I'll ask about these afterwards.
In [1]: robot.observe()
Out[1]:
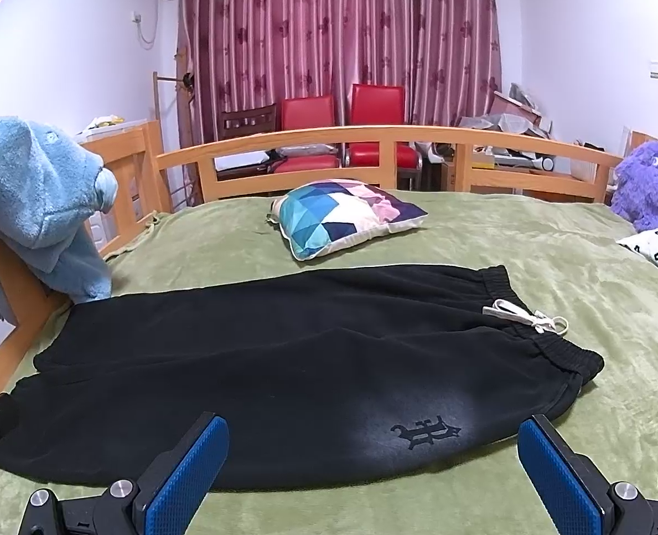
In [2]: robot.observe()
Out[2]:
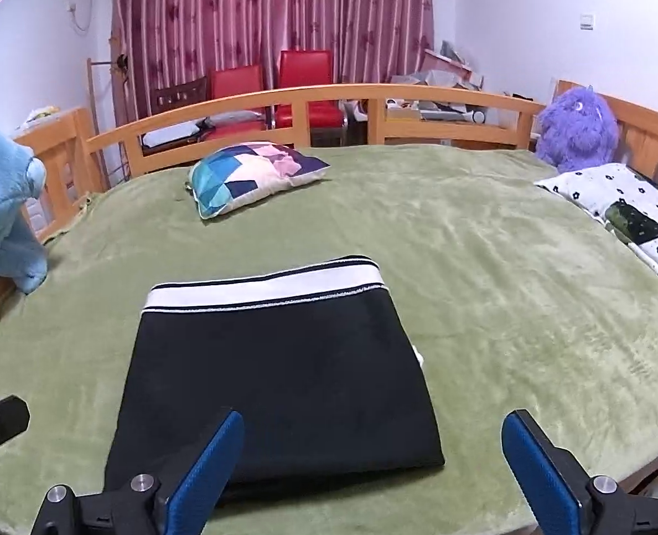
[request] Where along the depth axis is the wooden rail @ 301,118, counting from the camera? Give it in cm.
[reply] 115.1 cm
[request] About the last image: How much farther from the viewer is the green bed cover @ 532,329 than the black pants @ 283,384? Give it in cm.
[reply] 9.2 cm
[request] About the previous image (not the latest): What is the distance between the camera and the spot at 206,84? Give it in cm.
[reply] 222.2 cm
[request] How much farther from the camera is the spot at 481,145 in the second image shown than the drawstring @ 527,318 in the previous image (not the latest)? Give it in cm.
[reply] 83.3 cm
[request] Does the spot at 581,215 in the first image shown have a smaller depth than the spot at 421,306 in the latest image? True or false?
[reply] false
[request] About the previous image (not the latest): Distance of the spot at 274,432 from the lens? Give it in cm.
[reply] 34.5 cm
